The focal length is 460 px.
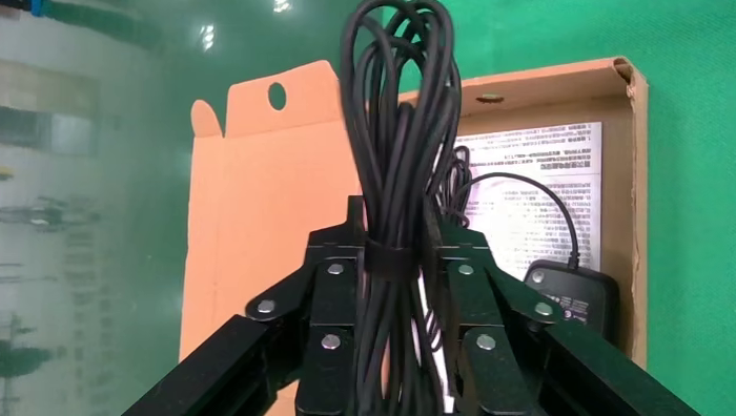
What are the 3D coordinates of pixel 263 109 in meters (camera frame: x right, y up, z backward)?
(-0.094, 0.089, -0.412)

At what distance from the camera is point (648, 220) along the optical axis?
0.819 feet

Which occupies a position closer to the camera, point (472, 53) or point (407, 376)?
point (407, 376)

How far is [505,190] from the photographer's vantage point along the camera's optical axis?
29.7 centimetres

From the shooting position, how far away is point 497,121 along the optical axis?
0.982 ft

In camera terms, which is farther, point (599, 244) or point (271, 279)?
point (271, 279)

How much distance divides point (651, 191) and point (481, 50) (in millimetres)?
141

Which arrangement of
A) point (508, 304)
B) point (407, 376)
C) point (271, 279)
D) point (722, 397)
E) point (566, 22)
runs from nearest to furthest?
point (508, 304)
point (407, 376)
point (722, 397)
point (566, 22)
point (271, 279)

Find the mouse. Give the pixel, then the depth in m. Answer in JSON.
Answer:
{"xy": [572, 297], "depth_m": 0.250}

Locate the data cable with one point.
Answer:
[397,134]

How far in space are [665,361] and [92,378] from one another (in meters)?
0.793

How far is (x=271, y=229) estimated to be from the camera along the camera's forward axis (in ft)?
1.313

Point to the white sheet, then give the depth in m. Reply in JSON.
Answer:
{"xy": [514, 213], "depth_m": 0.292}

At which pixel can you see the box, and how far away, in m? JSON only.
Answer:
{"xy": [637, 208], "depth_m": 0.243}

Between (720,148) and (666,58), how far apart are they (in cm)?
5.6

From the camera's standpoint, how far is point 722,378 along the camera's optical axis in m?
0.226

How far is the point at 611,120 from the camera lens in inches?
10.11

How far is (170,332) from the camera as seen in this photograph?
0.548 metres

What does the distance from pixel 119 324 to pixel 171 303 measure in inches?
6.69

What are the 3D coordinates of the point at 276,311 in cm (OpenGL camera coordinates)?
(-2.1, -2.4, -10.7)

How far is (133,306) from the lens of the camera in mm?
621
